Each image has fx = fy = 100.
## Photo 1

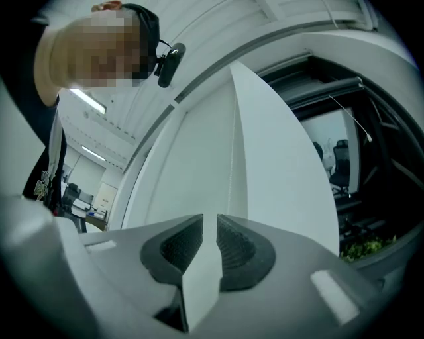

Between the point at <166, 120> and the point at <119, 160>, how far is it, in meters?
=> about 3.248m
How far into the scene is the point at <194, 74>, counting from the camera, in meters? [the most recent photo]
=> about 0.889m
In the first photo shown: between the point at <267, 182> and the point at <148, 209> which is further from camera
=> the point at <148, 209>
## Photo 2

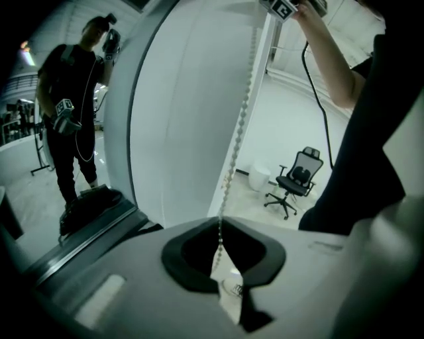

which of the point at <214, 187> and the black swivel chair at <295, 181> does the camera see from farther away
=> the black swivel chair at <295, 181>
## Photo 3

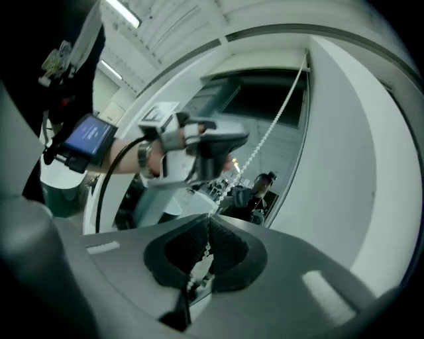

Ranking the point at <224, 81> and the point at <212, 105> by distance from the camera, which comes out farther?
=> the point at <224, 81>
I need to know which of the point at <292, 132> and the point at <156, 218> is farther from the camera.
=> the point at <292, 132>
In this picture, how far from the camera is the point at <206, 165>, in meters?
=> about 0.168m
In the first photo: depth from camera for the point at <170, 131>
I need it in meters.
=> about 0.953m
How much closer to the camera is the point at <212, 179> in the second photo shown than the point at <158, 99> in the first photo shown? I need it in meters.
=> 1.093m
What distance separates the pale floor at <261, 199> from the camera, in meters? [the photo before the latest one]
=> about 1.944m
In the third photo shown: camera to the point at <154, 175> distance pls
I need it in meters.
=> about 0.155m
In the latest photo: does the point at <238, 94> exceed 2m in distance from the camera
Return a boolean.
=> false
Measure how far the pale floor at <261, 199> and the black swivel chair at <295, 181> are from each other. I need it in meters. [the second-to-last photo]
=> about 0.781m
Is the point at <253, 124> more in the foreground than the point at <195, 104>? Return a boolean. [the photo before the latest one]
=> false
